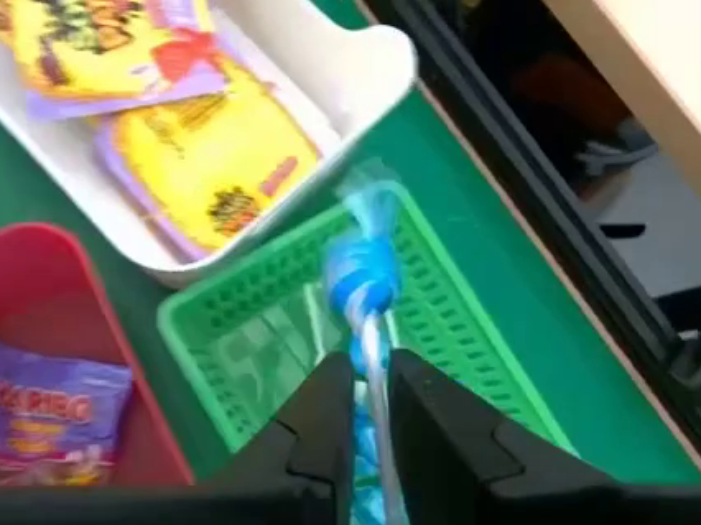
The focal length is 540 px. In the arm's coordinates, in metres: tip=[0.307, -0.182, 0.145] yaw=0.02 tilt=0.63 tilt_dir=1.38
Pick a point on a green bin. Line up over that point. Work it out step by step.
Green bin: at (269, 351)
Spot straight below the gripper: (289, 412)
Gap right in the image ≈ -0.010 m
Gap up in the image ≈ 0.027 m
Image right, in the arm's axes = (cos(yaw), sin(yaw)) = (cos(0.02), sin(0.02)) = (1.000, 0.020)
Image up, in the arm's axes = (-sin(yaw), cos(yaw)) = (-0.020, 1.000)
Move = gap right · image right + gap up · image up = -0.010 · (1.000, 0.020) + 0.027 · (-0.020, 1.000) = (-0.011, 0.027) m
New position = tip + move = (0.307, -0.182) + (-0.011, 0.027) = (0.296, -0.155) m
Length of the move = √((-0.011)² + 0.027²) = 0.029 m
Already lined up (within 0.02 m)? 0.029 ≥ 0.02, so no
